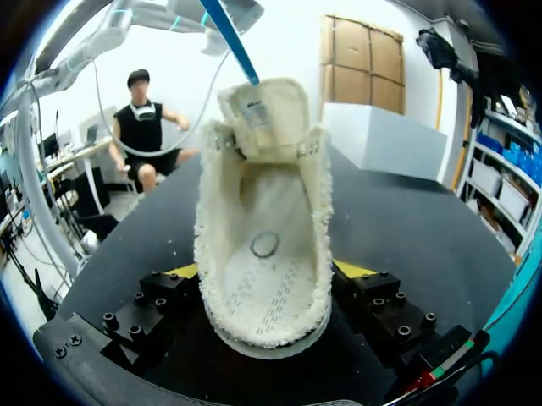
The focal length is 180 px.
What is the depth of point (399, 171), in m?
0.351
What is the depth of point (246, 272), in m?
0.115
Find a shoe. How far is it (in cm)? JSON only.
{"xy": [267, 229], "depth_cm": 15.5}
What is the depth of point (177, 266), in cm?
12.6
